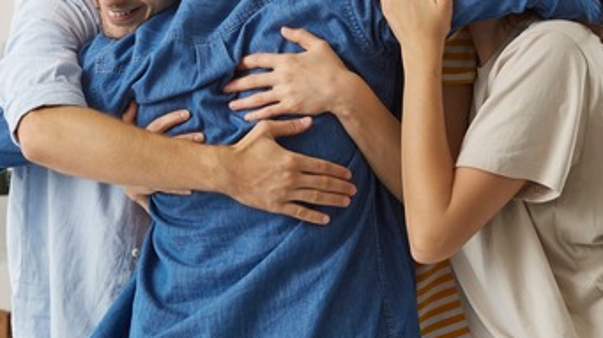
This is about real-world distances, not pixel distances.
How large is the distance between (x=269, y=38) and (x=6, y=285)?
11.4ft

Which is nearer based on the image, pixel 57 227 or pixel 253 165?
pixel 253 165

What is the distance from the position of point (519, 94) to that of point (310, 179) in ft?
0.76

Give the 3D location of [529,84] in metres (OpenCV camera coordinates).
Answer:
(0.23, -0.09, 1.55)

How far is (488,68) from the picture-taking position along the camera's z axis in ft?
5.40

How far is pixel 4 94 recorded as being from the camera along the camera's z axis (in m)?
1.68

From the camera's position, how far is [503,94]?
156cm

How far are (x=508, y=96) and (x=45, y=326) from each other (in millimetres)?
630

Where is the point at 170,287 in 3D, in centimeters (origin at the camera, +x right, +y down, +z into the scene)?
(-13, 11, 153)

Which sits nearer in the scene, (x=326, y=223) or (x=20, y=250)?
(x=326, y=223)

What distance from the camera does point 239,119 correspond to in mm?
1564

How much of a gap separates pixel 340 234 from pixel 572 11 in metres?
0.33

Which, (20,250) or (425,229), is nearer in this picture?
(425,229)

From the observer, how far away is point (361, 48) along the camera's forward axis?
5.19ft

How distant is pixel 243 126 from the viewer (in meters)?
1.56

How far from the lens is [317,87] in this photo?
1.51 m

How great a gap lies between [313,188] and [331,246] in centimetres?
6

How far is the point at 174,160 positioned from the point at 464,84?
36cm

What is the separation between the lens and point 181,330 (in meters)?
1.50

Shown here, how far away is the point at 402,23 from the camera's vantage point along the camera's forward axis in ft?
4.96

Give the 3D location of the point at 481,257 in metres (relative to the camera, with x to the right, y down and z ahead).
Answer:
(0.19, 0.09, 1.63)
